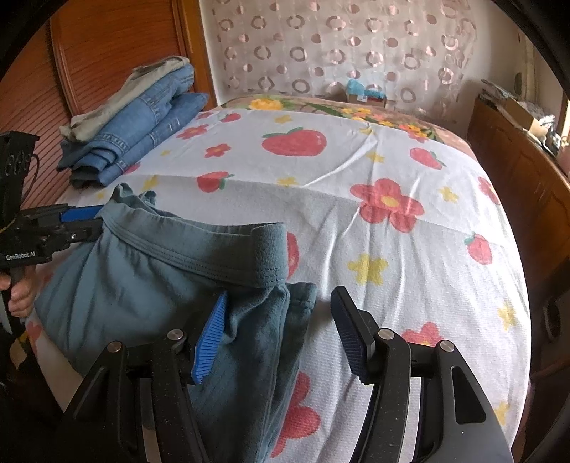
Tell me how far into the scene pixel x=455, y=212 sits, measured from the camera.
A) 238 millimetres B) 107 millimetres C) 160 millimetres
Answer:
C
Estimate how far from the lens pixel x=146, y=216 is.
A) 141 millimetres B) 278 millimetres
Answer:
A
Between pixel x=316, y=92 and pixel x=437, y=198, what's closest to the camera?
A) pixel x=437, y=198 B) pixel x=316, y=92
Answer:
A
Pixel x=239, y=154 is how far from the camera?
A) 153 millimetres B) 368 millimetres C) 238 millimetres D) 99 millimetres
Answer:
C
